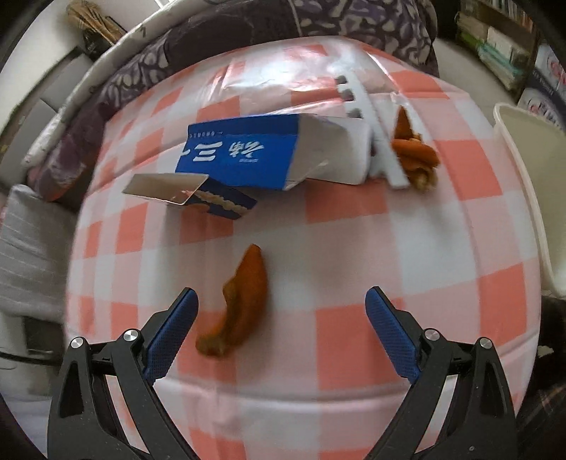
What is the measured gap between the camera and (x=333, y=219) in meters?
0.14

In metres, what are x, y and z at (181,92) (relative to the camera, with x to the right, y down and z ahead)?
(-0.162, -0.222, 0.267)

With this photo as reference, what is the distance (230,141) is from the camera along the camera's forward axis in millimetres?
148

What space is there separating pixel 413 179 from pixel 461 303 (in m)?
0.09

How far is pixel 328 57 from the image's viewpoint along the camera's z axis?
0.676ft

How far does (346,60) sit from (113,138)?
0.45 m

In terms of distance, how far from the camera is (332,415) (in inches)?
3.95

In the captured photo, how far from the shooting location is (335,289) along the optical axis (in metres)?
0.13

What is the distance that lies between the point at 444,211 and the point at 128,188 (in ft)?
0.79

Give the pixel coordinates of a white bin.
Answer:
[531,198]

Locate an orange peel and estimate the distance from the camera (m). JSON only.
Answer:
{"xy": [236, 304], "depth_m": 0.123}

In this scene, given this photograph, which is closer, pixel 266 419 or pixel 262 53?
pixel 266 419

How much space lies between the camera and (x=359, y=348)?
0.11 metres

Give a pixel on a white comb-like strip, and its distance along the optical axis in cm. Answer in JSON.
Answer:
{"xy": [375, 134], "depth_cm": 13.8}

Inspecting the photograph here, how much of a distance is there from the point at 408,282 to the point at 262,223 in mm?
108

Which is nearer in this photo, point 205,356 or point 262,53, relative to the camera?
point 205,356

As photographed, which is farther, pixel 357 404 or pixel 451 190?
pixel 451 190

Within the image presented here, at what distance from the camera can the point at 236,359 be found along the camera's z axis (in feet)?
0.43

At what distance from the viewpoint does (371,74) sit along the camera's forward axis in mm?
177

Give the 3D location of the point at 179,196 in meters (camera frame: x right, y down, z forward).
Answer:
(-0.060, -0.020, 0.117)
